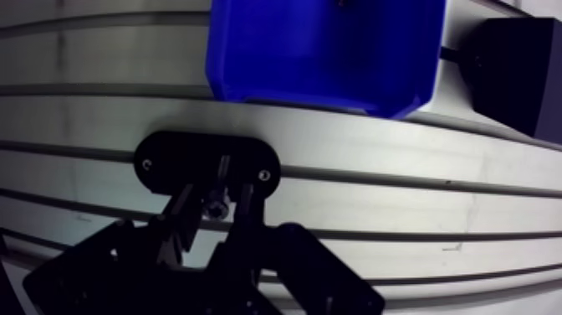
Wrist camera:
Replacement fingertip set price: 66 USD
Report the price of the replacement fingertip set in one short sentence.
The replacement fingertip set costs 66 USD.
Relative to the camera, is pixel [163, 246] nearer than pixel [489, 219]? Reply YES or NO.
YES
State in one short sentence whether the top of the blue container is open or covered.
The top of the blue container is open.
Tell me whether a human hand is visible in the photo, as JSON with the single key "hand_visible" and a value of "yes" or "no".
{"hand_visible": "no"}
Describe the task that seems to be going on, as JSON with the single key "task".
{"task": "handling a small part at a black plate with rounded ends"}
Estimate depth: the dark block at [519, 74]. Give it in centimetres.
15.3
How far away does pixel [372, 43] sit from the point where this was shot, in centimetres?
18.8
